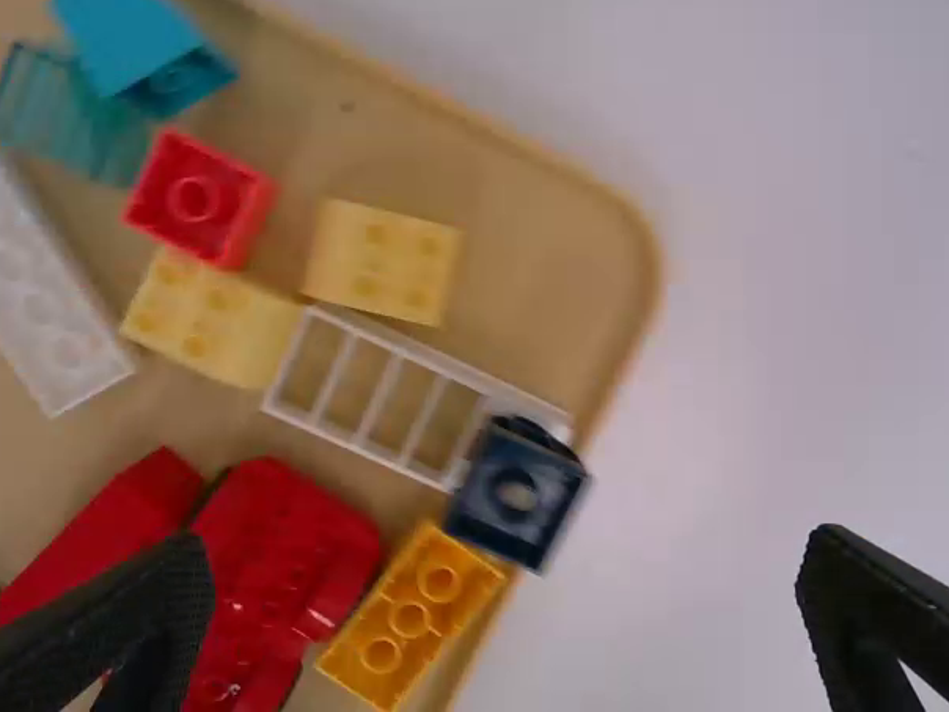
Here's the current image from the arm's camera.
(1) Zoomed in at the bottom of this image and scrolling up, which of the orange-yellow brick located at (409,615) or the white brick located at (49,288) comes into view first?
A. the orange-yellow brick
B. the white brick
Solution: A. the orange-yellow brick
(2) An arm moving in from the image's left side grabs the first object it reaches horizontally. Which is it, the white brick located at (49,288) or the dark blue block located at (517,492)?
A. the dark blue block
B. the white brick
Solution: B. the white brick
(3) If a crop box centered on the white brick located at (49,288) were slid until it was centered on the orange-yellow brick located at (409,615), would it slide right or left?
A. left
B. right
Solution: B. right
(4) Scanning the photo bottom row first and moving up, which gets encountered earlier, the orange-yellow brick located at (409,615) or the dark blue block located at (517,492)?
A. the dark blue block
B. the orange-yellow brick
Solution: B. the orange-yellow brick
